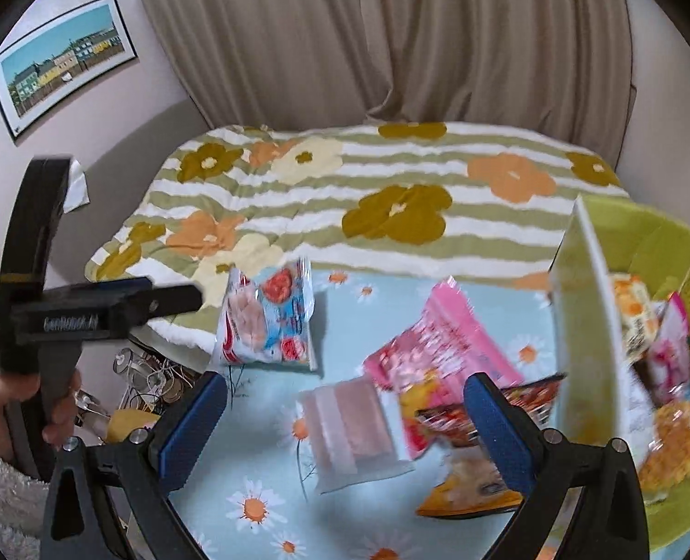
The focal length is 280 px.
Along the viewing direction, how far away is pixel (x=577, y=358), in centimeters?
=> 17.4 cm
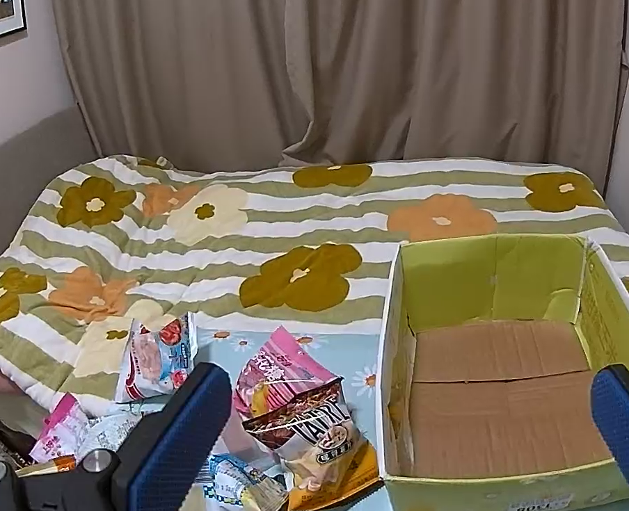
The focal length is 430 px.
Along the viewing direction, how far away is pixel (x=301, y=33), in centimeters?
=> 125.3 cm
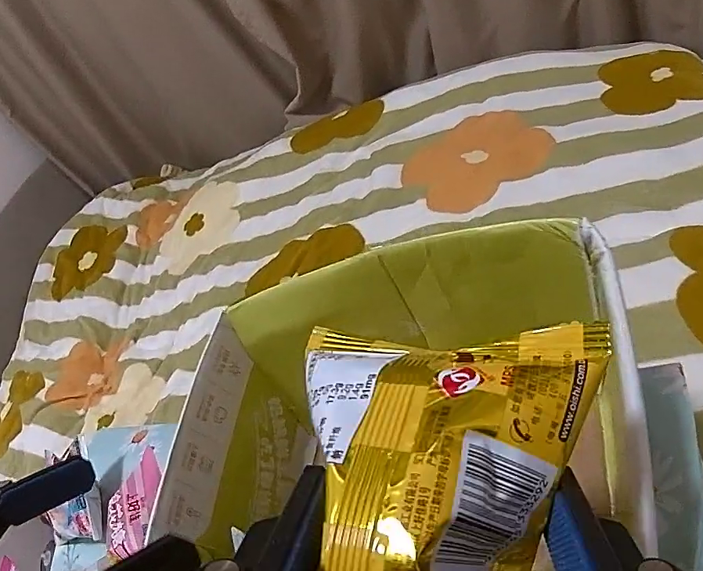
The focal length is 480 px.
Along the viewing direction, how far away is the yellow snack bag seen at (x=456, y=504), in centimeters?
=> 8.7 cm
